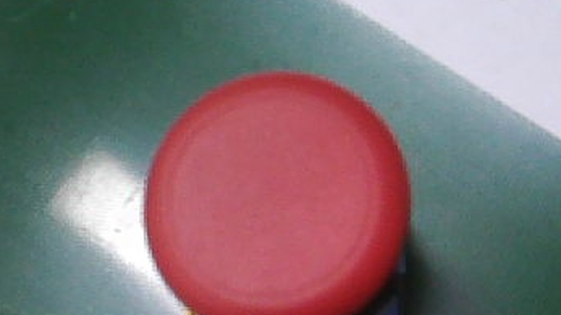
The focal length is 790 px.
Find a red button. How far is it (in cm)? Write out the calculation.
Location: (280, 197)
Edges: (146, 206), (409, 206)
Size in the image = 409 - 146 = 263 px
Physical size ≈ 3.7 cm
Depth = focal length · physical size / size in the image = 790 · 3.7 / 263 = 11.1 cm
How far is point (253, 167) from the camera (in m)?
0.111
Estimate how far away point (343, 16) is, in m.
0.192
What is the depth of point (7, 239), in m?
0.190
